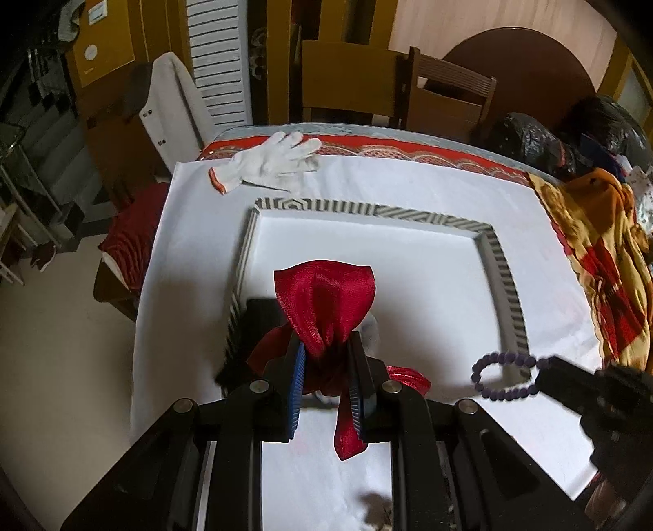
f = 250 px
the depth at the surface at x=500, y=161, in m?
The range from the camera to the surface at x=500, y=161 is 0.491 m.
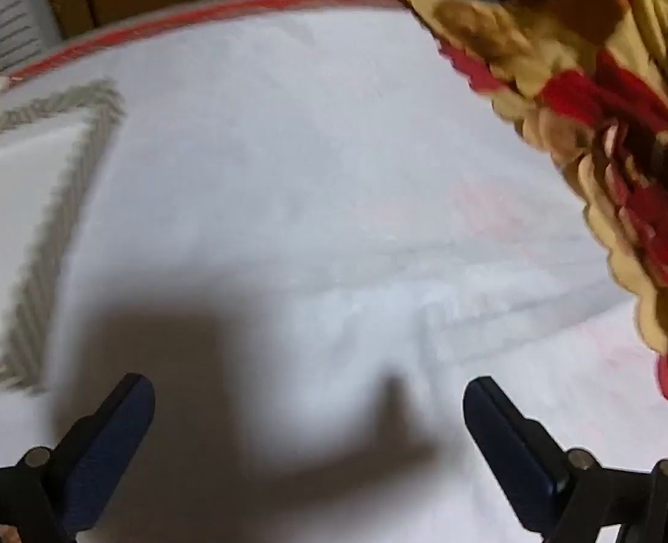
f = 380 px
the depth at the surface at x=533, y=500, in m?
The range from the camera to the surface at x=533, y=500 is 0.064 m.
